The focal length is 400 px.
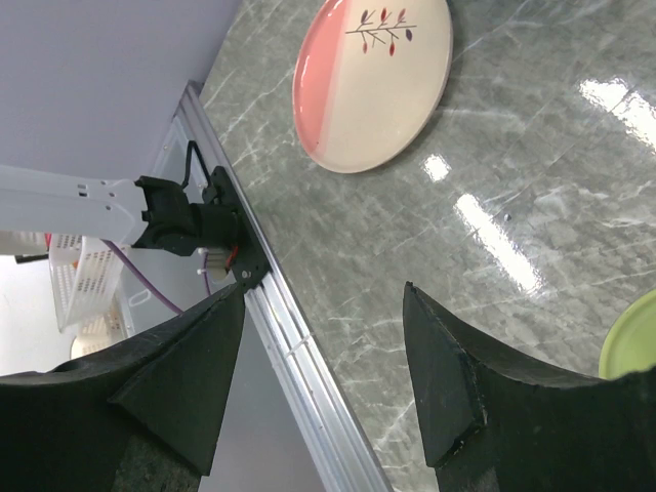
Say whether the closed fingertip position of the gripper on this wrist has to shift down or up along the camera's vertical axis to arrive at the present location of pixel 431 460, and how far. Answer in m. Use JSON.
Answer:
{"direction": "down", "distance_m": 0.038}

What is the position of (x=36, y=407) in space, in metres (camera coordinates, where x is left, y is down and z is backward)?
(0.037, 0.020, -0.049)

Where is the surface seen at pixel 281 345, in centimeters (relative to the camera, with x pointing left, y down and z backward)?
(7.0, 13.2, -52.1)

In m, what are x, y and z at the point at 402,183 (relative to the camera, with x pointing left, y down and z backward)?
(-0.065, -0.058, -0.392)

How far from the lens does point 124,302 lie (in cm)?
92.8

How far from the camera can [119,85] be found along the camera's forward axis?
65.4 centimetres

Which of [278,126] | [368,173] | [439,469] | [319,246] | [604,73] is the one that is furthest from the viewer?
[278,126]

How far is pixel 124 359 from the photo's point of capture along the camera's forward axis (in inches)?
3.18

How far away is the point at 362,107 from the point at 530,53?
0.540 feet

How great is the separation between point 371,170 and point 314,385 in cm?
25.9

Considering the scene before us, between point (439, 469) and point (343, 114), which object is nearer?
point (439, 469)

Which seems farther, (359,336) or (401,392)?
(359,336)

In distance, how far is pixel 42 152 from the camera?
0.685 m

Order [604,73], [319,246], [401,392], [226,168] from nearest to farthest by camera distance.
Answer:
1. [604,73]
2. [401,392]
3. [319,246]
4. [226,168]

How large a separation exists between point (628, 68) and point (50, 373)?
1.124 ft

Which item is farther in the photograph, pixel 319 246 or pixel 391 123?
pixel 319 246

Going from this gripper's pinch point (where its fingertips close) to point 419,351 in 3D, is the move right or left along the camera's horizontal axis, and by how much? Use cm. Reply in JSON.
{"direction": "right", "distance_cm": 3.0}

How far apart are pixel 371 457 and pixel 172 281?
50.3 centimetres

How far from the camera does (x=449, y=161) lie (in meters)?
0.357

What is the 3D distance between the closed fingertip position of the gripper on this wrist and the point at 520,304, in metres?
0.224

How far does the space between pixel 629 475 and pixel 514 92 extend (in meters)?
0.333

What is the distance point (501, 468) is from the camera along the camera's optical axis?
0.065 meters

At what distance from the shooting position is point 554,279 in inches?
11.65

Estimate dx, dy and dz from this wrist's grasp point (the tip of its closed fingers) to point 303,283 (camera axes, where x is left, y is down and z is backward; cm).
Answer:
(3.3, 3.0, -34.3)

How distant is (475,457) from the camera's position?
0.072 meters

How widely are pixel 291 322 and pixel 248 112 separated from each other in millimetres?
305

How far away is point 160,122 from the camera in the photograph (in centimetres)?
74.3
